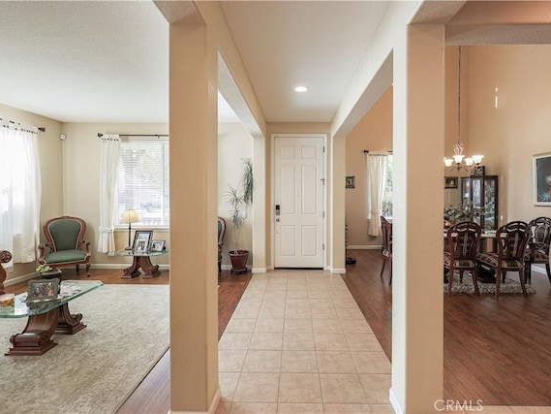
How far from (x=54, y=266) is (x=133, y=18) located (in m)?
4.05

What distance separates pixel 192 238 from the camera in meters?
1.72

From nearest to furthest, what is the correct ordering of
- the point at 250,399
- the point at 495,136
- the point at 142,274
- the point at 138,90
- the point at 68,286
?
1. the point at 250,399
2. the point at 68,286
3. the point at 138,90
4. the point at 142,274
5. the point at 495,136

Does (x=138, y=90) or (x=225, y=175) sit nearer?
(x=138, y=90)

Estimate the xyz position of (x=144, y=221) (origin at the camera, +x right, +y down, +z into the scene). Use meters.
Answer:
(-2.41, 0.27, 5.67)

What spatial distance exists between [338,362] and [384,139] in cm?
673

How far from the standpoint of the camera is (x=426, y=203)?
1.71m

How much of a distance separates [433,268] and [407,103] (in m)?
0.93

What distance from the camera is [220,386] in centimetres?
208

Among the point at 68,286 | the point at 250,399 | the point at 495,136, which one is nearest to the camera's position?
the point at 250,399

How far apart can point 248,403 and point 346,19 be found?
8.90 ft

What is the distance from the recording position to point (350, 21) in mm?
2282

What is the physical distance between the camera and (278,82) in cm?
351

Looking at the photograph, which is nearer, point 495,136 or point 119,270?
point 119,270

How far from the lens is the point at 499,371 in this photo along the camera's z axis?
225 cm

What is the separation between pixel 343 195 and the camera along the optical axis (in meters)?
5.26

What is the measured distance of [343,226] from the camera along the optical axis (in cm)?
528

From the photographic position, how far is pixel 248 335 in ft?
9.40

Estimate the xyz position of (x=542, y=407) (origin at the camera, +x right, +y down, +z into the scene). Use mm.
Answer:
(1611, 1208, 1862)

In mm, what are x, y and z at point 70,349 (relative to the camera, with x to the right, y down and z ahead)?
(-1740, 1207, 2601)

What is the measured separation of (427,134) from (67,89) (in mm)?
4236

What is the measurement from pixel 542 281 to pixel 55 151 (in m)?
8.28

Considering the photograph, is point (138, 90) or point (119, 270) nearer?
point (138, 90)
